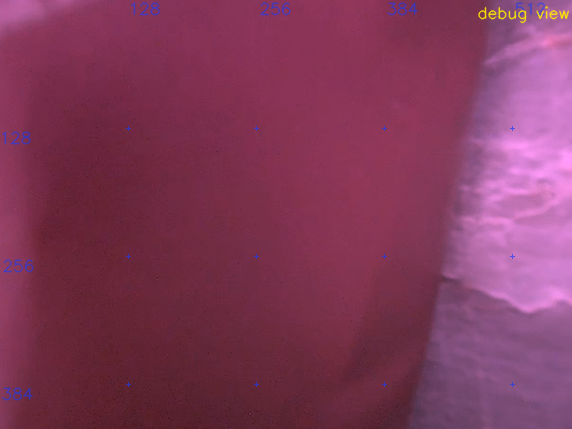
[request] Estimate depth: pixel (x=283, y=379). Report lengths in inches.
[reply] 2.5 inches.
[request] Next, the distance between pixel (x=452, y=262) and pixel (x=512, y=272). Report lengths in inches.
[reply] 0.4 inches.
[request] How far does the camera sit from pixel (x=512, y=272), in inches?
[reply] 2.4 inches.
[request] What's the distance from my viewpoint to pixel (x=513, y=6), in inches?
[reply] 2.5 inches.
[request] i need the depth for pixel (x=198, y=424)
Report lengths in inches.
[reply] 2.3 inches.
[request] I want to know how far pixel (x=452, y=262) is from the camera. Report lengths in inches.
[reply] 2.7 inches.
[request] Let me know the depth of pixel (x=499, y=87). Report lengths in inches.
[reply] 2.6 inches.
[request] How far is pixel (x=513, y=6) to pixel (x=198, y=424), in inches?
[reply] 3.8 inches.
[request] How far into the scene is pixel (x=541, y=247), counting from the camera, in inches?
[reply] 2.3 inches.
